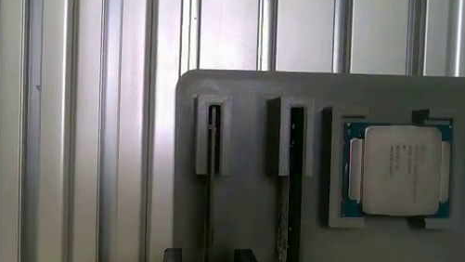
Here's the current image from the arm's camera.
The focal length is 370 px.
Q: How much jaw opening does the square silver processor chip at (401, 153) require (centimetres)? Roughly is fine.
A: 4 cm
